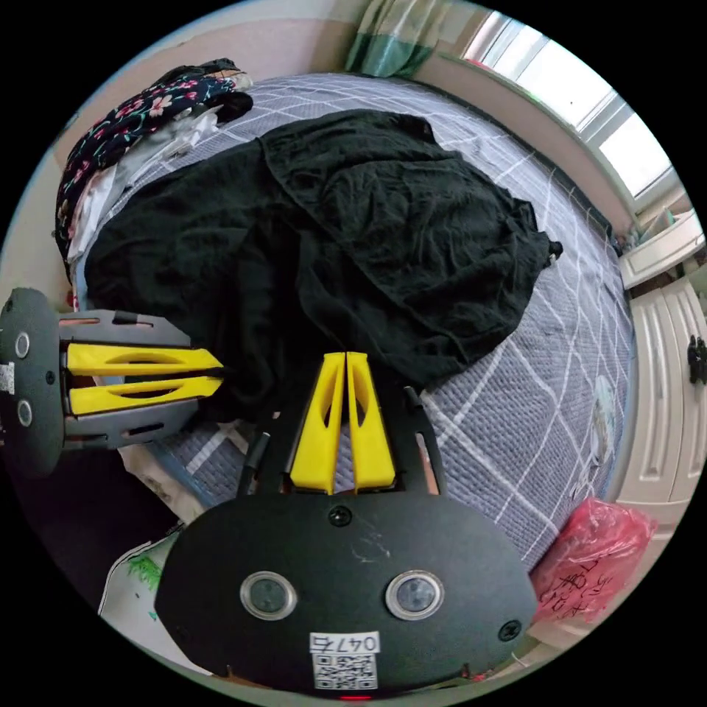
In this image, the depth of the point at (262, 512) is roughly 1.7 in.
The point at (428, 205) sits 8.7 in from the camera.
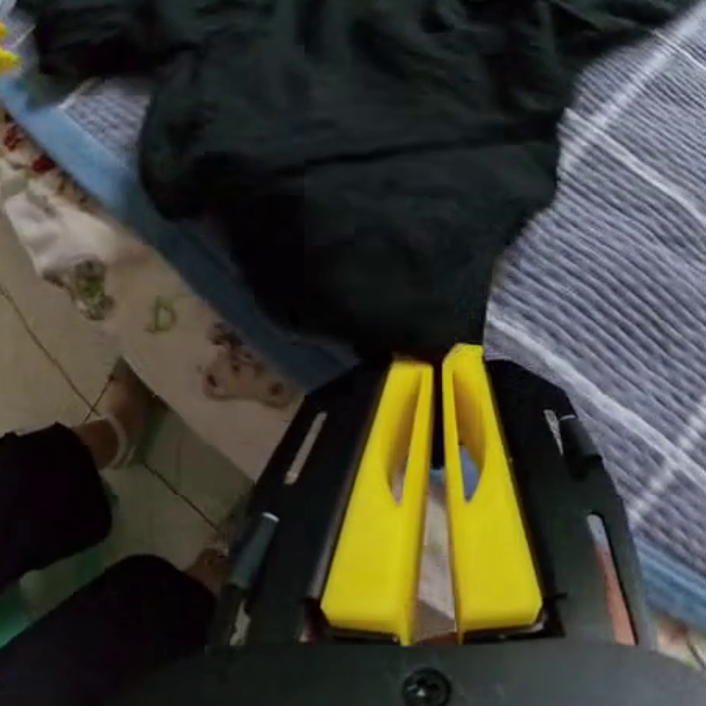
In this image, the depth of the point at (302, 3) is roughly 10.6 in.
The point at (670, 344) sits 8.3 in from the camera.
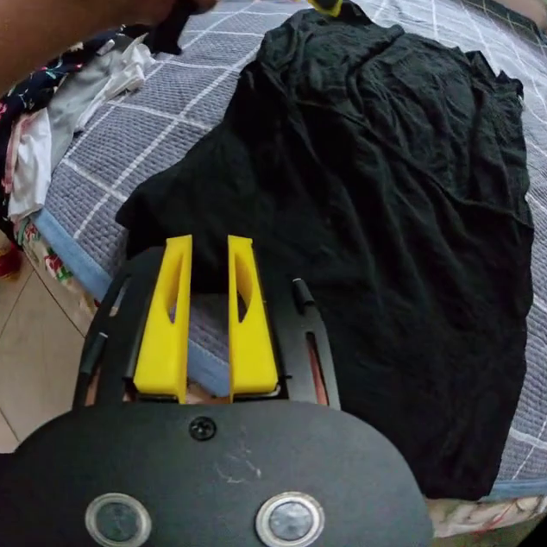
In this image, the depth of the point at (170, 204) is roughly 8.0 in.
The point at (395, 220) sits 8.6 in from the camera.
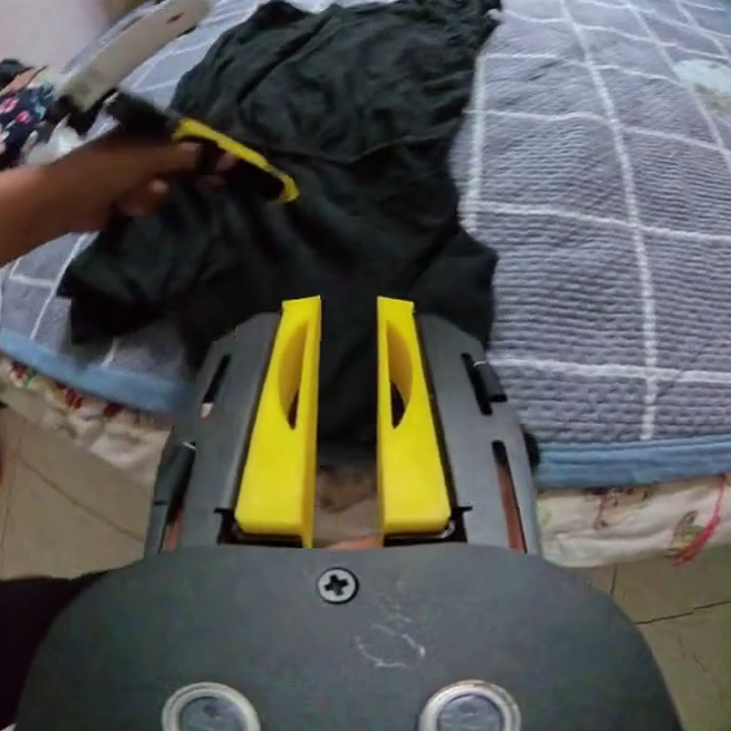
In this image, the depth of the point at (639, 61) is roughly 12.5 in.
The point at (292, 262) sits 12.1 in from the camera.
